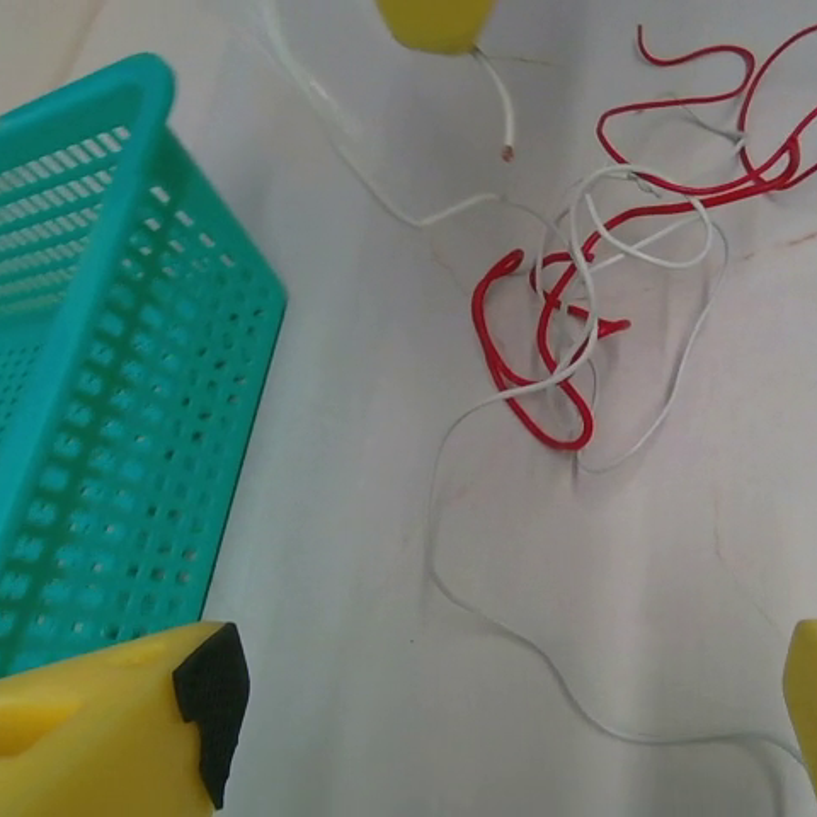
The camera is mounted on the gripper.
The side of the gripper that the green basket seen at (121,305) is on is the left.
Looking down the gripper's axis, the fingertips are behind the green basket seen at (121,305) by 14.0 cm.
